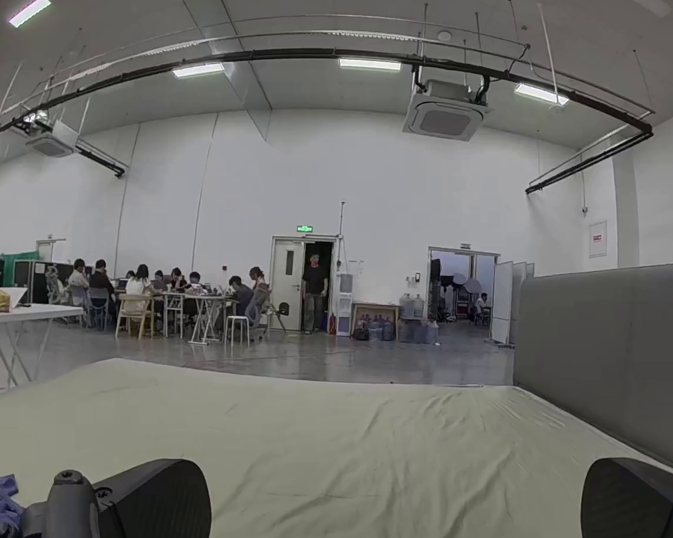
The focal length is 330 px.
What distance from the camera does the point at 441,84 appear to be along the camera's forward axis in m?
3.742

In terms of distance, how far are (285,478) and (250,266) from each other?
7368 mm

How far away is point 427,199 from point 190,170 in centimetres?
590.8

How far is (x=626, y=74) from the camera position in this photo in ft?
12.672

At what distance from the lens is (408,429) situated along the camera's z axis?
83.3cm

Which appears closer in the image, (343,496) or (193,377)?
(343,496)

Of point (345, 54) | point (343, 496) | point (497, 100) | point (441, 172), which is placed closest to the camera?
point (343, 496)

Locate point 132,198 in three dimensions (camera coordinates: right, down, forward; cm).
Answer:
(-548.3, -195.7, 788.3)

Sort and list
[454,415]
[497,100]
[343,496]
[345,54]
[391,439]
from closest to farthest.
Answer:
[343,496] → [391,439] → [454,415] → [345,54] → [497,100]

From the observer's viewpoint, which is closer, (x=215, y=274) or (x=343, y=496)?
(x=343, y=496)

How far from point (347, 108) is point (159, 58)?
178.66 inches

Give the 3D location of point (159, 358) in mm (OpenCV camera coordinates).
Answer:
(-2222, 1026, 3692)

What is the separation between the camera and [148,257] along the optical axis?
7.763m

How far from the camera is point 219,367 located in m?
3.637

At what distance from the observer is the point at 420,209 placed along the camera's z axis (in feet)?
25.004

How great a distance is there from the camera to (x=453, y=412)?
0.957 m

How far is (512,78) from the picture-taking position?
342.6 cm

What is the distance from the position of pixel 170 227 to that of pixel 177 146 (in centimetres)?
216.7

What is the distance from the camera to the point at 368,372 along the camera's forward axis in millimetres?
3945

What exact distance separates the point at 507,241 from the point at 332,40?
5983 mm

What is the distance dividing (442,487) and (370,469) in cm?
15.8

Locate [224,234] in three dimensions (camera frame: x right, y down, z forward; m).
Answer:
(-2.685, -0.845, 7.748)

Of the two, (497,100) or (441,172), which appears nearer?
(497,100)
